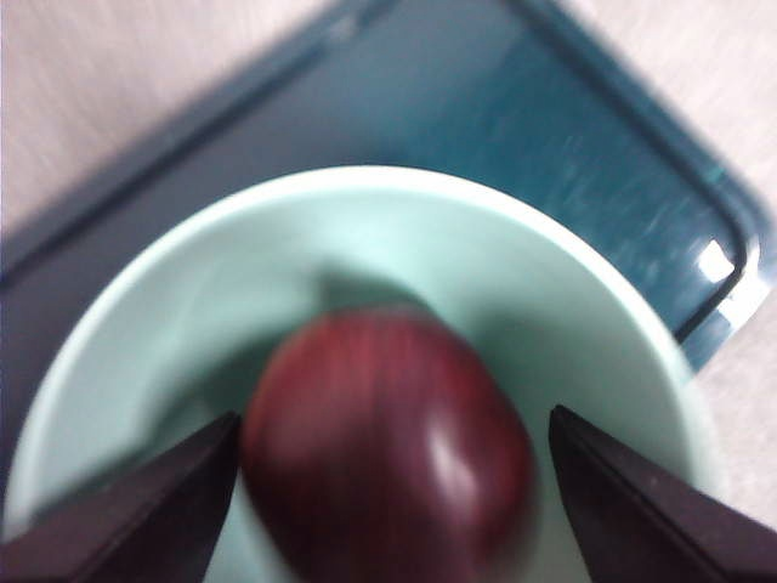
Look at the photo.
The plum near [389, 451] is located 28 millimeters from the end effector's fingertips.
